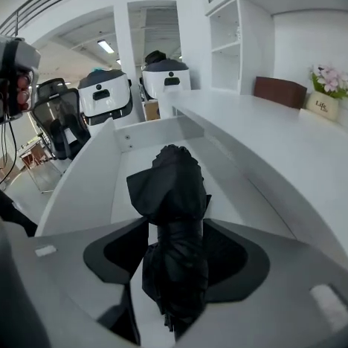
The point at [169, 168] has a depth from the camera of 12.9 centimeters.
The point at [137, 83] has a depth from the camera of 122.7 centimeters.
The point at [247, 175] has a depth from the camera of 22.5 centimeters.
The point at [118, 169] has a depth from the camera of 28.8 centimeters.
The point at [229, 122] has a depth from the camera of 13.9 centimeters.
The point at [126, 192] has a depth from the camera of 23.2 centimeters.
